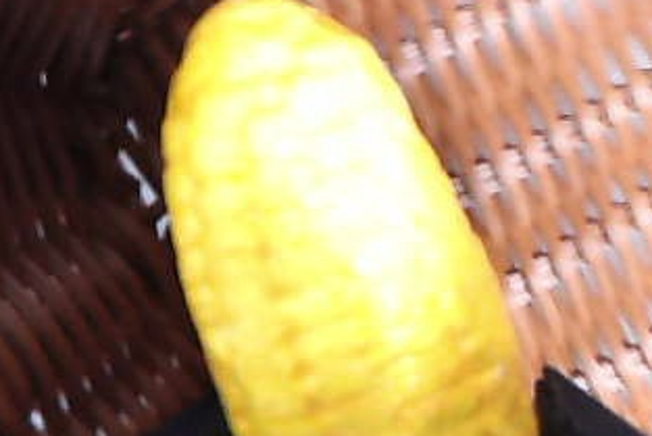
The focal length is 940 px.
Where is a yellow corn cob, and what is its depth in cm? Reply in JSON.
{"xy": [342, 286], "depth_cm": 11.9}
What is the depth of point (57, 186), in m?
0.170
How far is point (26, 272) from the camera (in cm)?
15.2
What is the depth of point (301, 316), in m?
0.120
